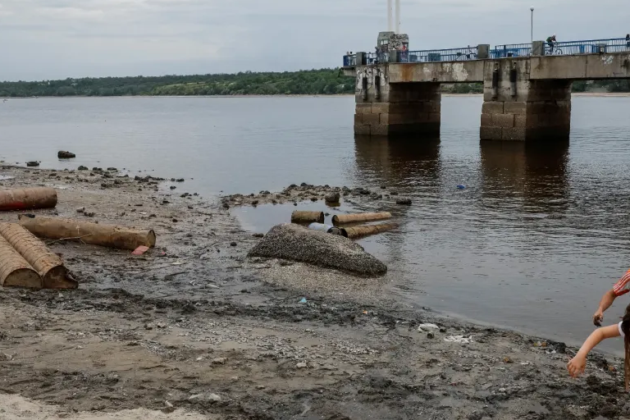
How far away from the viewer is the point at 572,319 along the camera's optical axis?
37.4ft

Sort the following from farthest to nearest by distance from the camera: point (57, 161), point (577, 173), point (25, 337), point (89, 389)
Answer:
point (57, 161)
point (577, 173)
point (25, 337)
point (89, 389)

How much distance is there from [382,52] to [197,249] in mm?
36013

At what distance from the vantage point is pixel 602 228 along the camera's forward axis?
1923 cm

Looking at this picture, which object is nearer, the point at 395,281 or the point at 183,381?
the point at 183,381

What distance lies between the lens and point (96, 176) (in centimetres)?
3017

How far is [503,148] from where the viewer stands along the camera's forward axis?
41.8 m

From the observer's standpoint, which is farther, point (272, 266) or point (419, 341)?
point (272, 266)

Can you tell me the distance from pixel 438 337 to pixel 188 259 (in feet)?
21.3

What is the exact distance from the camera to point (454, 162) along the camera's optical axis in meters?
36.7

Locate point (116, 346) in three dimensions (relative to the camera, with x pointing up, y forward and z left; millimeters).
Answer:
(-1627, 9016, 2358)

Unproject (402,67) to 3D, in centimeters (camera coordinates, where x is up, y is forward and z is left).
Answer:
(900, 4746, -553)

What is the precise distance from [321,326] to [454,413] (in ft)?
10.9

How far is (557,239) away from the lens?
58.5ft

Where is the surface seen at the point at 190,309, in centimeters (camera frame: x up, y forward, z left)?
(-146, 1109, 182)

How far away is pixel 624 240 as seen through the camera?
1753 cm

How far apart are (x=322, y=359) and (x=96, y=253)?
7.51m

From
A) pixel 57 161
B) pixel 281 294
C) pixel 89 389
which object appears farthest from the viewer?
pixel 57 161

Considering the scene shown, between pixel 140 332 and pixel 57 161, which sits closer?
pixel 140 332

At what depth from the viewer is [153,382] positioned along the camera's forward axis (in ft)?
25.8

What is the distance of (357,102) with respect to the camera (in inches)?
2056

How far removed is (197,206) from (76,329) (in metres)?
13.7

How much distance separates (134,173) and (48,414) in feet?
91.6
